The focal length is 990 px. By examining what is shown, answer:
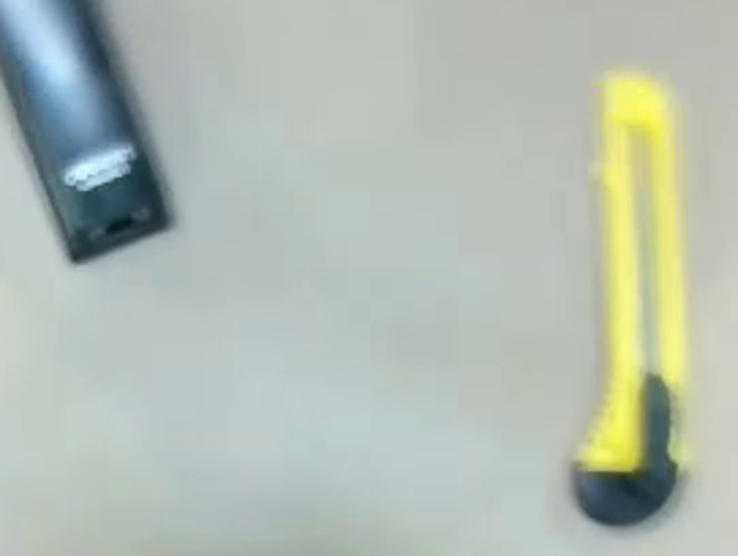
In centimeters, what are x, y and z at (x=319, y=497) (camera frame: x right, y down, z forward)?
(-1.4, 6.4, 28.5)

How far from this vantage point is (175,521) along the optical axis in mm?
274

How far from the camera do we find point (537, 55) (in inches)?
12.97

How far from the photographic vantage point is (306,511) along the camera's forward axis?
28.3 cm

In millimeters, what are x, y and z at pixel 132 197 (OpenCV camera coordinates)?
(-62, -22, 258)

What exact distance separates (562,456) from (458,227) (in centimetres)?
7.8

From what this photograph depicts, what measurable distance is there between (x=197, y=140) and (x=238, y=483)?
103mm

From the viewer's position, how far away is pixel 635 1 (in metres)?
0.345

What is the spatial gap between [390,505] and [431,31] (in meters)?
0.153

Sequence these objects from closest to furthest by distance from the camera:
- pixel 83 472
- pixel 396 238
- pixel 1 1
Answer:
pixel 1 1 < pixel 83 472 < pixel 396 238

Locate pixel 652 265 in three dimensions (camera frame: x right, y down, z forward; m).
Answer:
(0.095, -0.005, 0.323)

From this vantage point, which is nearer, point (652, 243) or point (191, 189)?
point (191, 189)

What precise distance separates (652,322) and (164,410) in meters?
0.160

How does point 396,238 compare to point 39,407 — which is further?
point 396,238

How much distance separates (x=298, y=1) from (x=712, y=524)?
0.218m

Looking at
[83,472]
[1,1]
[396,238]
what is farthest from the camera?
[396,238]

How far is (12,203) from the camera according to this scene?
279 millimetres

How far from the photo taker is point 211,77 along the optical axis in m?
0.301

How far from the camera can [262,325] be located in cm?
29.0

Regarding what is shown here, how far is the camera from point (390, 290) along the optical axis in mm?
301

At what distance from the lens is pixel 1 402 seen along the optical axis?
0.268 m

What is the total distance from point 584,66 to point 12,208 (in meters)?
0.194

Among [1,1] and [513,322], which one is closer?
[1,1]
